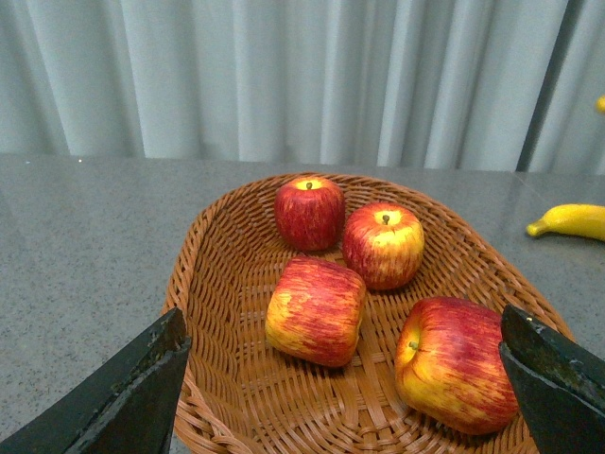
**Question:** Is the yellow-red apple at (383, 236)'s width under 4 inches?
**Answer:** Yes

**Question:** Find the depth of the yellow-red apple at (383, 236). In inches, please. No need to be exact. Leave out the unit.
**Answer:** 12

**Question:** From this vantage point, how far off is the apple basket at (250, 397) (inches)? No need to be exact. Leave out the unit.
**Answer:** 9

**Question:** What's the depth of the banana at (580, 219) in this frame (inches)? No need to be exact. Leave out the unit.
**Answer:** 17

